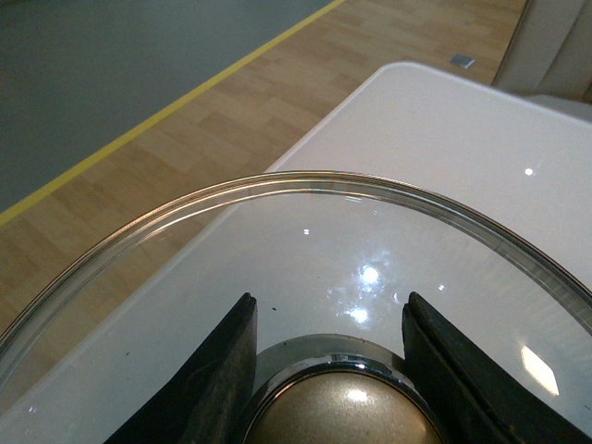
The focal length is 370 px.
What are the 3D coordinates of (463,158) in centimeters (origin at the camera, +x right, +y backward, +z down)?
(19.3, -42.2, -7.8)

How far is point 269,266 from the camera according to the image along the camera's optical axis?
197 mm

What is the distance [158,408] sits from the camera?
0.06 meters

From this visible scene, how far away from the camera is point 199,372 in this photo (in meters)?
0.07

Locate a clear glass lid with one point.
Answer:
(305,241)

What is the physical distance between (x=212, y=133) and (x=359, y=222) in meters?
1.55

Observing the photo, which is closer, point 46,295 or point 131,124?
point 46,295

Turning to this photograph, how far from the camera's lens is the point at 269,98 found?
5.890ft

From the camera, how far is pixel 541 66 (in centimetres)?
95.9

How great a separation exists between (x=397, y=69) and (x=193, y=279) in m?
0.46

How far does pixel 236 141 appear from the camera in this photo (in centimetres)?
159.5

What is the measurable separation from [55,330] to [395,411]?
0.13m

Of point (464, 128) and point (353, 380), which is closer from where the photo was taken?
point (353, 380)

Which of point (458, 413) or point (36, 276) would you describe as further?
point (36, 276)

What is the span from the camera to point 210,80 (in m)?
1.89

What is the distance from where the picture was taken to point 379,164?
1.341ft

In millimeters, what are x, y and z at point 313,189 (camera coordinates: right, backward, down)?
(8, -173, -18)

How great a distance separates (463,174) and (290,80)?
1656 mm
